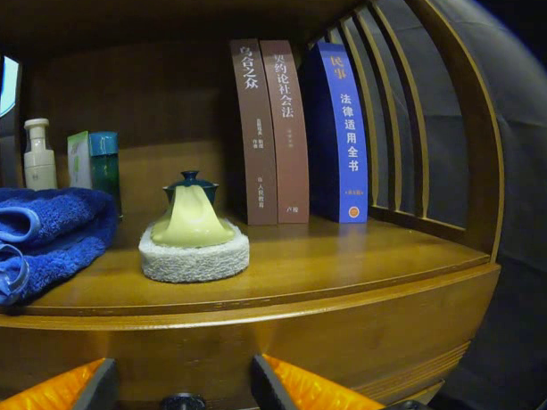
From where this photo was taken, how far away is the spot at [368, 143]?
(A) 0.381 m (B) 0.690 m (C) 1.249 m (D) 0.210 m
(A)

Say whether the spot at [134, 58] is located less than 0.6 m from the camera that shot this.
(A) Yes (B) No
(A)

